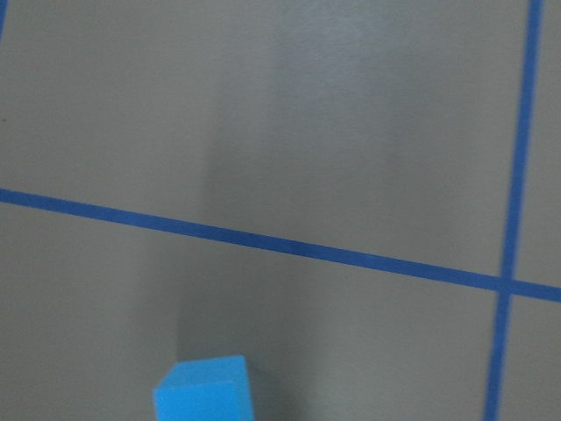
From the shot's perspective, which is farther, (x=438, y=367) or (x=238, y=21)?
(x=238, y=21)

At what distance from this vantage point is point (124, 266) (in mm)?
303

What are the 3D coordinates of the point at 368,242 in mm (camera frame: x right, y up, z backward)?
(64, -25, -296)

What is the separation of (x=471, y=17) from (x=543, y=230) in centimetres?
16.5

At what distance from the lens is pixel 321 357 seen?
0.961ft

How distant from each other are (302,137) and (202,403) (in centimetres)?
19.0

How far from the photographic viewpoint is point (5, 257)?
30.7cm

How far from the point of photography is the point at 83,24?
31.6 cm

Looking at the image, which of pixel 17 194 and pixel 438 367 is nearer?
pixel 438 367

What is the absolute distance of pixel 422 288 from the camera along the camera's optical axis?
29.2 centimetres

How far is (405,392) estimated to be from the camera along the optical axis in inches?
11.36

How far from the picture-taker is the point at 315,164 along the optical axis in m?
0.301

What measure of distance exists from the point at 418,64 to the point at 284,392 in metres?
0.261

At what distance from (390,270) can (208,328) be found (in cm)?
14.0

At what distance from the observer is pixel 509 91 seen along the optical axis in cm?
29.7

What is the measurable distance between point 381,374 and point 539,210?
0.164 meters

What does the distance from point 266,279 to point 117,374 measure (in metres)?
0.131

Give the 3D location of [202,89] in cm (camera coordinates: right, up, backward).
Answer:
(-6.0, 9.1, -30.8)

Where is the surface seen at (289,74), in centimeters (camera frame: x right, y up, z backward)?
(0.7, 10.1, -30.6)

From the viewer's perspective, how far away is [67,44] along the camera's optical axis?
1.034 feet
